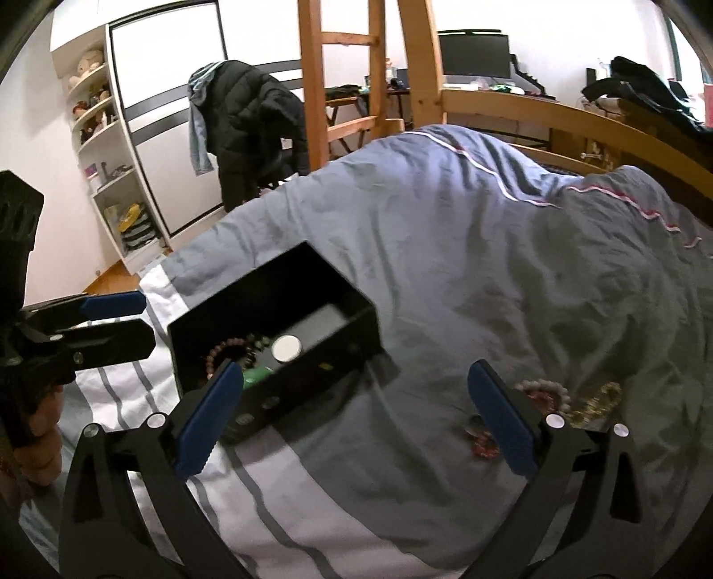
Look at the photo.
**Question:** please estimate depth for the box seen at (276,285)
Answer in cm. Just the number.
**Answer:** 28.1

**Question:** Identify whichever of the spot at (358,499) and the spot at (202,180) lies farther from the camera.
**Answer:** spot at (202,180)

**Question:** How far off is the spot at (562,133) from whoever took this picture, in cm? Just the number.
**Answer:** 103.9

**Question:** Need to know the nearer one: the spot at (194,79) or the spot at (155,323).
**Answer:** spot at (155,323)

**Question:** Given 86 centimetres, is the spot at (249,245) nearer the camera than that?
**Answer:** yep

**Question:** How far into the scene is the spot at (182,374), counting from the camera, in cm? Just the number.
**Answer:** 19.9

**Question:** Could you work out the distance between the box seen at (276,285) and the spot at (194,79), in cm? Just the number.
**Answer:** 136.5

